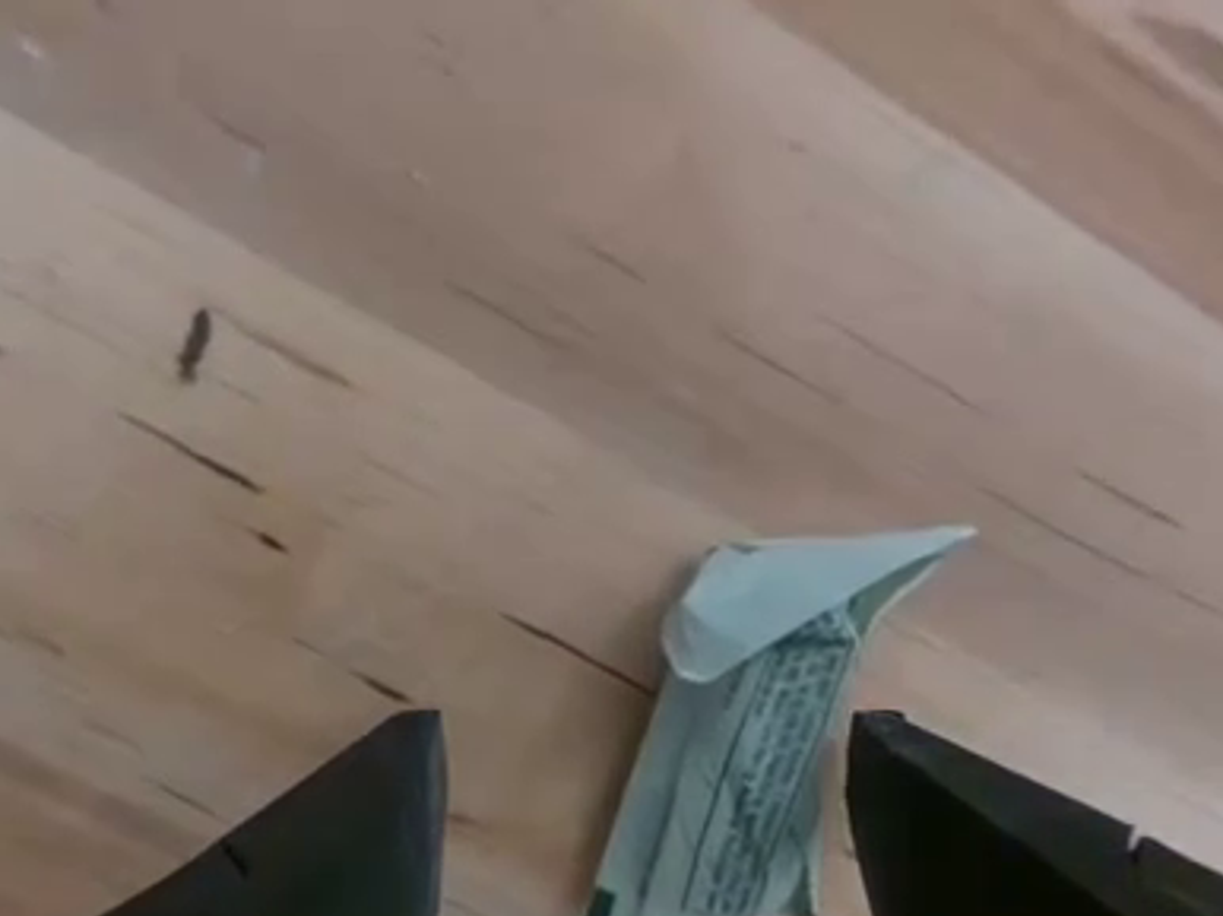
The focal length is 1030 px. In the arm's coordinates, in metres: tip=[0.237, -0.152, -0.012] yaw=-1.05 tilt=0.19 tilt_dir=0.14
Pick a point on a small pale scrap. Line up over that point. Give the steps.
Small pale scrap: pixel (711, 866)
Going straight down, the gripper lands at: (658, 748)
Error right in the image ≈ 0.005 m
Error up in the image ≈ -0.011 m
Image right, in the arm's axes = (cos(yaw), sin(yaw)) = (cos(-1.05), sin(-1.05)) = (0.498, -0.867)
Image up, in the arm's axes = (-sin(yaw), cos(yaw)) = (0.867, 0.498)
Move = error right × image right + error up × image up = 0.005 × (0.498, -0.867) + (-0.011) × (0.867, 0.498) = (-0.007, -0.010) m
Goal = tip + move = (0.237, -0.152) + (-0.007, -0.010) = (0.230, -0.162) m
Distance to move = √((-0.007)² + (-0.010)²) = 0.012 m
Lined up before the move (within 0.02 m)? 0.012 < 0.02, so yes
